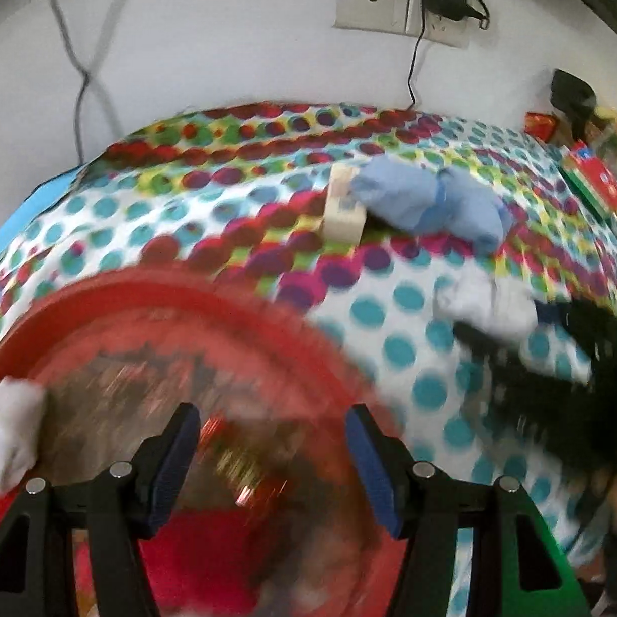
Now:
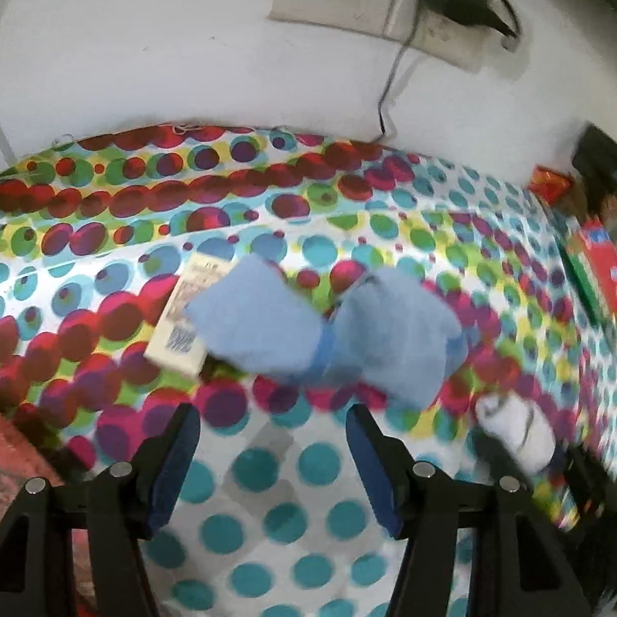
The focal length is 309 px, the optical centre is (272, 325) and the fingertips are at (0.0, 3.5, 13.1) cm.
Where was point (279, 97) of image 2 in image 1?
[342, 81]
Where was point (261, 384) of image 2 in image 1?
[395, 241]
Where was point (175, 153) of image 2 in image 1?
[277, 121]
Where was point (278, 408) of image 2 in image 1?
[410, 256]
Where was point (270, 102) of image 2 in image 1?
[337, 86]
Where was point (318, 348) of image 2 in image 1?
[436, 201]
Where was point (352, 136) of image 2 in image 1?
[394, 106]
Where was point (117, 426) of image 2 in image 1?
[297, 285]
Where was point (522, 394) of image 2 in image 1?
[558, 258]
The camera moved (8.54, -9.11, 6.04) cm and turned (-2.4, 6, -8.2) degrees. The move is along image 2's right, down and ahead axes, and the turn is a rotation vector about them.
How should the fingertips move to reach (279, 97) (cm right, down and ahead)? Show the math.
Match in image 1: (342, 81)
Lens distortion: too large to triangulate
Depth: about 19.8 cm
Right of the camera: about 0.6 cm
Down from the camera: about -18.2 cm
From the fingertips = (right, down, depth) - fingertips = (0.6, -18.2, 19.8) - (0.0, 3.5, 13.1) = (0.6, -21.7, 6.7) cm
Would closing now pinch that exact spot? no
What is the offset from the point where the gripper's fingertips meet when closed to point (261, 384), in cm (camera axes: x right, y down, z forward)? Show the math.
Match in image 1: (395, 241)
Lens distortion: significant, but it mostly cancels in the depth
Without the rotation = (395, 241) rotated by (2.4, -6, 8.2) degrees = (371, 246)
Shift in y = 246 - 384 = -138 px
Pixels from centre = 246 - 325 = -79 px
Depth = (focal length * move down - pixels from centre * move ahead) / shift = (309 * (-9.11) - (-79) * 6.04) / (-138) = (-2814.99 - (-477.16)) / (-138) = -2337.83 / (-138) = 16.9 cm
Right of the camera = (x - centre x) * depth / focal length = (261 - 272) * 16.9 / 309 = -0.6 cm
Down from the camera = (y - centre y) * depth / focal length = (384 - 325) * 16.9 / 309 = 3.2 cm
From the fingertips = (right, down, depth) - fingertips = (-0.6, 3.2, 16.9) - (0.0, 3.5, 13.1) = (-0.6, -0.3, 3.8) cm
Would closing now pinch that exact spot? no
